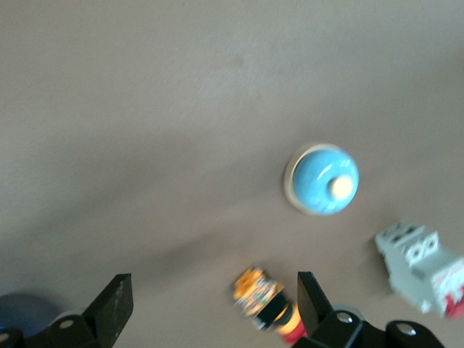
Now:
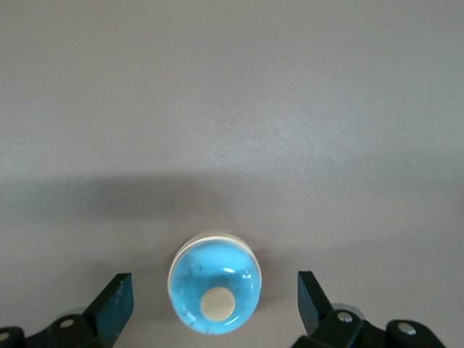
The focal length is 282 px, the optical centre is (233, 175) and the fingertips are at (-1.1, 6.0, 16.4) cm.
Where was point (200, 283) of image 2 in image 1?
[324, 180]
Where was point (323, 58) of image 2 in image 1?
out of view
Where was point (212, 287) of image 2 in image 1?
[334, 178]
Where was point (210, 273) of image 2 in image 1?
[329, 171]
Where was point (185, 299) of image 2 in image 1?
[318, 194]
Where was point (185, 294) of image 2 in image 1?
[316, 191]
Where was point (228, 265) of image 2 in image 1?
[336, 163]
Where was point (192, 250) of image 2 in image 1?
[303, 163]
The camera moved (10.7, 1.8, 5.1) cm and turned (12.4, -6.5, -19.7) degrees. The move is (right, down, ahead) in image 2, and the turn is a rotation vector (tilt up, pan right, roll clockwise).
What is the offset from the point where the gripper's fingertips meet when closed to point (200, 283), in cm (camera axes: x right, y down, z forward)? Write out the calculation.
Match in image 1: (324, 180)
Lens distortion: small
Without the rotation = (324, 180) rotated by (-12.4, 6.5, 19.7) degrees = (346, 282)
Parallax in x = 346 - 200 = 146 px
Pixels from centre = 346 - 233 = 113 px
Depth = (focal length * move right - pixels from centre * move ahead) / parallax = (282 * 10.7 - 113 * 5.1) / 146 = (3017.4 - 576.3) / 146 = 2441.1 / 146 = 16.7 cm
Right of the camera = (x - centre x) * depth / focal length = (200 - 233) * 16.7 / 282 = -2.0 cm
Down from the camera = (y - centre y) * depth / focal length = (283 - 175) * 16.7 / 282 = 6.4 cm
Offset = (right, down, depth) - fingertips = (-2.0, 6.4, 16.7) - (-1.1, 6.0, 16.4) = (-0.9, 0.4, 0.3) cm
Between the fingers? yes
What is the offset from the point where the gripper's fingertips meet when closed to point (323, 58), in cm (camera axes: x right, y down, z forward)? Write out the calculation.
Match in image 1: out of view, so can't triangulate
Estimated depth ≈ 20.4 cm
Right of the camera = (x - centre x) * depth / focal length = (323 - 233) * 20.4 / 282 = 6.5 cm
Down from the camera = (y - centre y) * depth / focal length = (58 - 175) * 20.4 / 282 = -8.5 cm
Offset = (right, down, depth) - fingertips = (6.5, -8.5, 20.4) - (-1.1, 6.0, 16.4) = (7.6, -14.5, 4.0) cm
Between the fingers? no
